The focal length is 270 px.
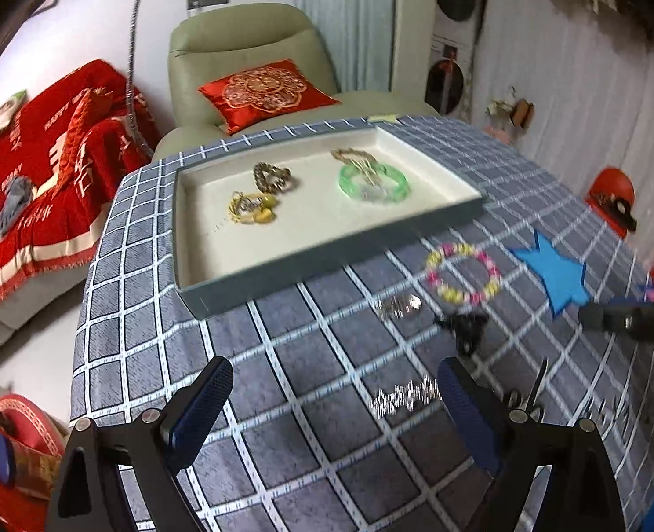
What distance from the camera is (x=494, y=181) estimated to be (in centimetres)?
33.3

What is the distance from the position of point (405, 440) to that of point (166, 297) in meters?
0.20

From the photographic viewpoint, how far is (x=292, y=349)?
0.541ft

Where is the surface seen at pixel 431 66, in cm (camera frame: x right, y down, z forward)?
(68.3, -136.4, 136.6)

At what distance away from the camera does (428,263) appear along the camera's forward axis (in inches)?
8.43

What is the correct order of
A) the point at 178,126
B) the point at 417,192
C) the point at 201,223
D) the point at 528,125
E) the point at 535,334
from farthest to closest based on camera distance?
the point at 528,125 → the point at 178,126 → the point at 417,192 → the point at 201,223 → the point at 535,334

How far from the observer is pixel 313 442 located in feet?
0.41

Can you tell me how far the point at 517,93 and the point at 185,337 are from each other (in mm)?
2540

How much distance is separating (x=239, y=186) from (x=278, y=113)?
656mm

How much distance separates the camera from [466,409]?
0.07 m

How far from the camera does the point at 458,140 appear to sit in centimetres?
44.7

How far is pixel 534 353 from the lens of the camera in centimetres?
15.3

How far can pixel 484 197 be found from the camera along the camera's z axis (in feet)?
0.78

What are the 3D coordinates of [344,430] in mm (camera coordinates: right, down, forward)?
(9, 90, 130)

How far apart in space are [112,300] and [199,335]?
10.9cm

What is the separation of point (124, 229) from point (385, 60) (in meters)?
1.30

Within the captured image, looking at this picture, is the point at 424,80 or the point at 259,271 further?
the point at 424,80

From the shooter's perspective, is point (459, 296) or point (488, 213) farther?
point (488, 213)

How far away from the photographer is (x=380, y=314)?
0.18m

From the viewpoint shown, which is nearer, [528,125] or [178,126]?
[178,126]

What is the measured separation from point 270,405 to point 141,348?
0.11 metres

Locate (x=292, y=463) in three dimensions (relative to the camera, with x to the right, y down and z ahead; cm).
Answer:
(-2.0, 10.5, 11.7)

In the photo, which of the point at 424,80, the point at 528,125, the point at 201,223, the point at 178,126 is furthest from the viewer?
the point at 528,125
